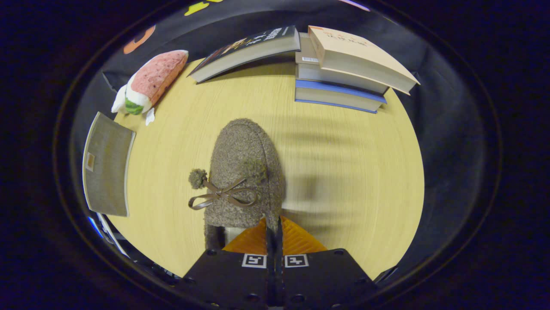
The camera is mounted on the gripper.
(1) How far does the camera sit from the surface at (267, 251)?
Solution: 0.074 m
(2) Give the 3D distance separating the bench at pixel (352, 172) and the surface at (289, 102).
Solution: 0.171 m
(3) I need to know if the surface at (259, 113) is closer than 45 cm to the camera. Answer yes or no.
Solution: Yes
